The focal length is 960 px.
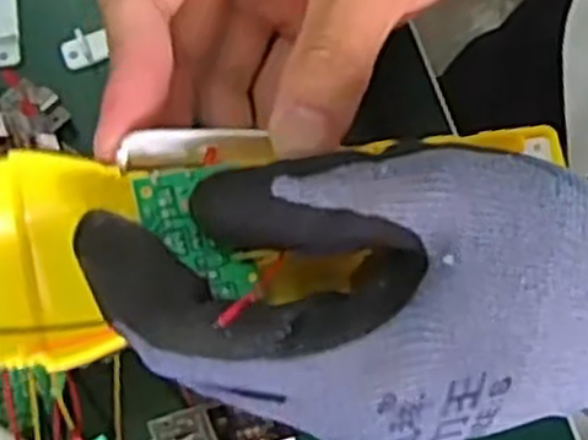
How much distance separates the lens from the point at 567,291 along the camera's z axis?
218mm

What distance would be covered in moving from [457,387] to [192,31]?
0.122m

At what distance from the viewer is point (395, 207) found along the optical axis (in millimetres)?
220

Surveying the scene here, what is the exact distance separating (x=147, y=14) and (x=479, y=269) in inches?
4.16

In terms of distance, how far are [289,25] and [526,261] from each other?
0.392 feet

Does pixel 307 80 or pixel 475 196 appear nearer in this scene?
pixel 475 196

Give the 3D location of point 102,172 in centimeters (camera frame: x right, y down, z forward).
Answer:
(-4.7, -1.2, 24.6)

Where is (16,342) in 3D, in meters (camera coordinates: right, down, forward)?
(-0.066, 0.029, 0.235)

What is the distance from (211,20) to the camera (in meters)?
0.277

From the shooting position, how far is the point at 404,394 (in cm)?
21.6

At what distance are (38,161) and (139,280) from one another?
43 mm

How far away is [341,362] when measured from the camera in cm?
21.3

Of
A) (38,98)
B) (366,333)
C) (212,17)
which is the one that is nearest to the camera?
(366,333)

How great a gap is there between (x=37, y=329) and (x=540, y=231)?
124mm

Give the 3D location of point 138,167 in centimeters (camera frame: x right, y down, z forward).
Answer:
(-3.9, -1.3, 24.8)

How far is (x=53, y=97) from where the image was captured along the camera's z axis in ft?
1.009

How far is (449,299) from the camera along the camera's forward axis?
0.214 metres

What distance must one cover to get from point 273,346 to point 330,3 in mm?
90

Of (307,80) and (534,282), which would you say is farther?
(307,80)

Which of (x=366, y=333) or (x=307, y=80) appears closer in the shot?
(x=366, y=333)

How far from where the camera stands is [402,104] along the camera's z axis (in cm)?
30.5

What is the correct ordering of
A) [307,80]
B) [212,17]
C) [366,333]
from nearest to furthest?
[366,333] → [307,80] → [212,17]

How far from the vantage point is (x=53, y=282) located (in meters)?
0.244
